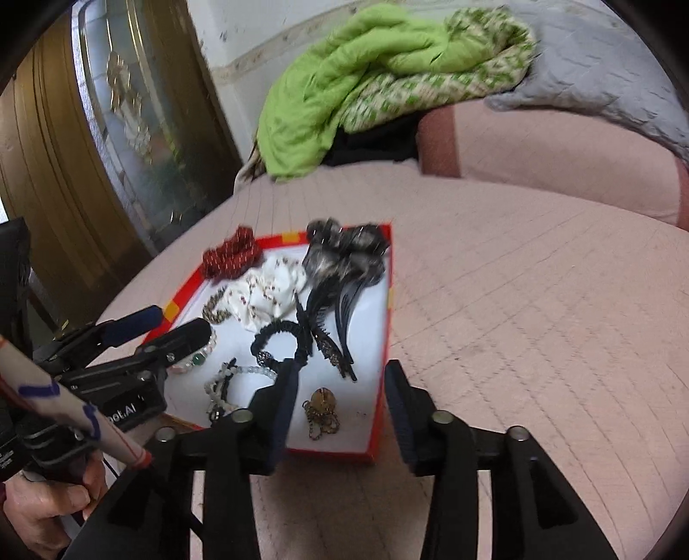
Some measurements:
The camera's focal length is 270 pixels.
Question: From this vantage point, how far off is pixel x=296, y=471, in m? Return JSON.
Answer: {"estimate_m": 0.147}

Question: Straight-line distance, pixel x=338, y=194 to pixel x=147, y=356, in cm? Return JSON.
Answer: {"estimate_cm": 46.6}

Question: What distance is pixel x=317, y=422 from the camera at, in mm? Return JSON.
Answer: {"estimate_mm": 169}

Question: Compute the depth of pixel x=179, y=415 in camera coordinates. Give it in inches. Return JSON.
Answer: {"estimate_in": 7.6}

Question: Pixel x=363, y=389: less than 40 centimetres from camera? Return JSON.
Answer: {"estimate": true}

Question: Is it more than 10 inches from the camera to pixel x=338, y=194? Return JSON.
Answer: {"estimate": true}

